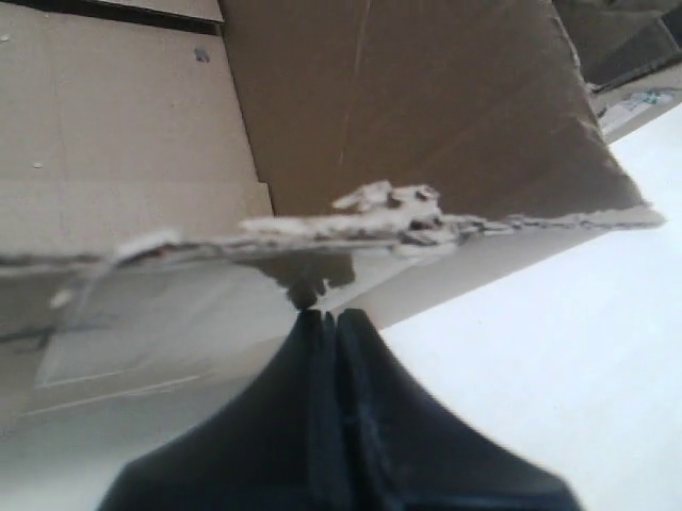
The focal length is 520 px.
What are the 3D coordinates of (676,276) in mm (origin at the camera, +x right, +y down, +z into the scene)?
(347, 46, 546)

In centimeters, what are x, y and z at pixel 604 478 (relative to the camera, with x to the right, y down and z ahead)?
(18.5, 17.2, 36.9)

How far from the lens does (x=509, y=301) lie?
15.52 inches

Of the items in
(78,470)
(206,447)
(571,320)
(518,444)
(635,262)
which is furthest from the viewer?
(635,262)

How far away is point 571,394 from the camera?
1.272ft

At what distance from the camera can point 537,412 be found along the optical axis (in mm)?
362

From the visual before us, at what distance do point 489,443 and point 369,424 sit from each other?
0.016 metres

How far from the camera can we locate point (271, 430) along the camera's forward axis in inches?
2.65

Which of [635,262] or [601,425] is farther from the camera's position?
[635,262]

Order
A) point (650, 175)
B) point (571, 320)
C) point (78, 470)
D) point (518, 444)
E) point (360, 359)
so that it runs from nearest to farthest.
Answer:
point (360, 359)
point (78, 470)
point (518, 444)
point (571, 320)
point (650, 175)

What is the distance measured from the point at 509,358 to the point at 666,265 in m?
0.283

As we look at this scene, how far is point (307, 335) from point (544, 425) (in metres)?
0.319

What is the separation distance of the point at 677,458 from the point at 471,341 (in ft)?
0.720

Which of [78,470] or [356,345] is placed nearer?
[356,345]

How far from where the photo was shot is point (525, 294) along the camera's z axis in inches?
16.01

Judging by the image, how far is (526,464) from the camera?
0.063 metres

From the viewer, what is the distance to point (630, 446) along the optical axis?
0.398m

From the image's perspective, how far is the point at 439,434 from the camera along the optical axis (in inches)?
2.72

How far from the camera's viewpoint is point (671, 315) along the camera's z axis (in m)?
0.508

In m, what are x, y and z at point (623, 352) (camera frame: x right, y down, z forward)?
(0.237, 0.101, 0.442)

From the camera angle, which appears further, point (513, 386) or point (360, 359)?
point (513, 386)
